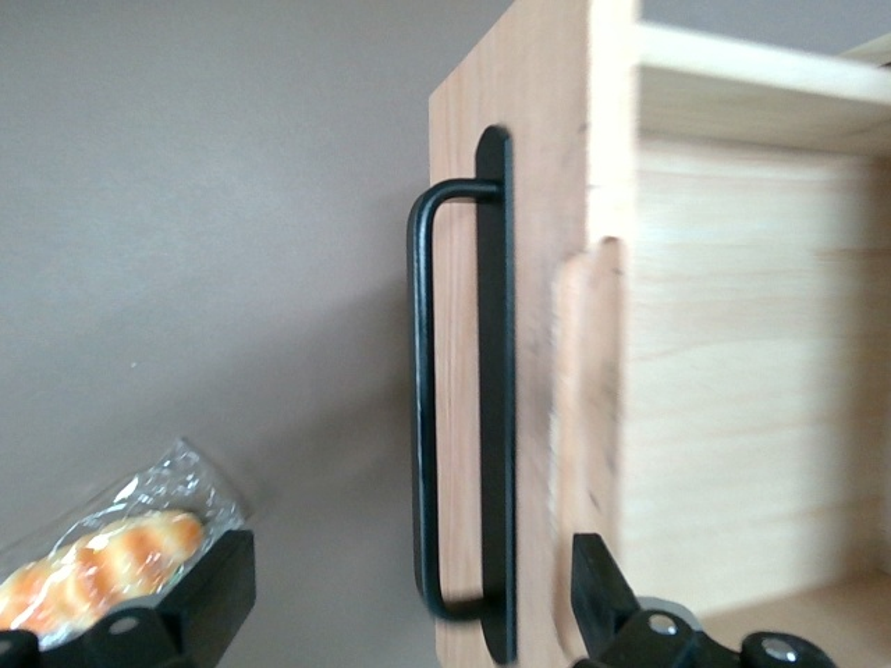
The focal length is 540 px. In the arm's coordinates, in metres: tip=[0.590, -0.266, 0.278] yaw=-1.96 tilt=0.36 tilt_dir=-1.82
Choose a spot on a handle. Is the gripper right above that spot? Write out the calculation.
Handle: pixel (422, 418)
Spot straight below the gripper: (309, 372)
Offset right in the picture ≈ 0.011 m
Offset up in the picture ≈ 0.023 m (measured in the arm's xy plane; from this camera angle, the point appears below the landing spot)
Picture right, in the arm's axes = (cos(yaw), sin(yaw)) = (cos(-1.96), sin(-1.96)) = (-0.379, -0.925)
Picture up, in the arm's axes = (-sin(yaw), cos(yaw)) = (0.925, -0.379)
Move = offset right × picture right + offset up × picture up = 0.011 × (-0.379, -0.925) + 0.023 × (0.925, -0.379) = (0.017, -0.019) m
Target = tip + move = (0.590, -0.266) + (0.017, -0.019) = (0.607, -0.285) m
Length of the move = √(0.017² + (-0.019)²) = 0.025 m
Lined up (within 0.02 m)? 0.025 ≥ 0.02, so no
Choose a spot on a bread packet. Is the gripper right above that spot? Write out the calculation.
Bread packet: pixel (98, 550)
Spot straight below the gripper: (309, 372)
Offset right in the picture ≈ -0.148 m
Offset up in the picture ≈ -0.111 m
Picture right, in the arm's axes = (cos(yaw), sin(yaw)) = (cos(-1.96), sin(-1.96)) = (-0.379, -0.925)
Picture up, in the arm's axes = (-sin(yaw), cos(yaw)) = (0.925, -0.379)
Move = offset right × picture right + offset up × picture up = -0.148 × (-0.379, -0.925) + (-0.111) × (0.925, -0.379) = (-0.047, 0.179) m
Target = tip + move = (0.590, -0.266) + (-0.047, 0.179) = (0.543, -0.087) m
Length of the move = √((-0.047)² + 0.179²) = 0.185 m
Lined up (within 0.02 m)? 0.185 ≥ 0.02, so no
